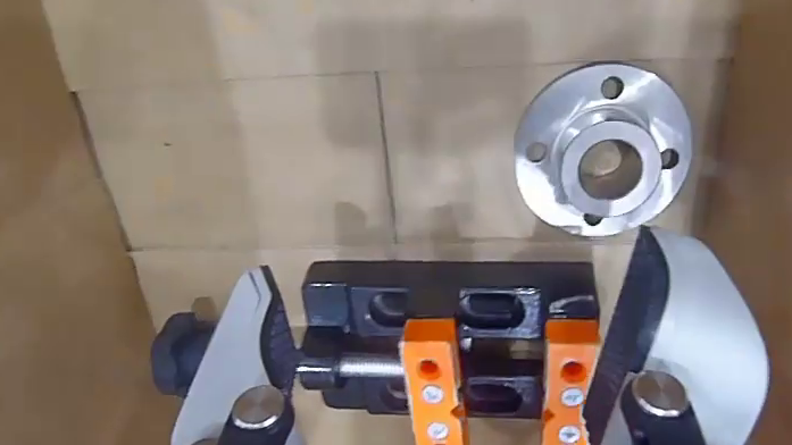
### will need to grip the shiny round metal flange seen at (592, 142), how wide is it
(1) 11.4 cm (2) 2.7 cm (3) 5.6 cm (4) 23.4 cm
3

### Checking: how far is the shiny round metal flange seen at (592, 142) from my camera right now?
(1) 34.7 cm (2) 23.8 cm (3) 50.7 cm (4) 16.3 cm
4

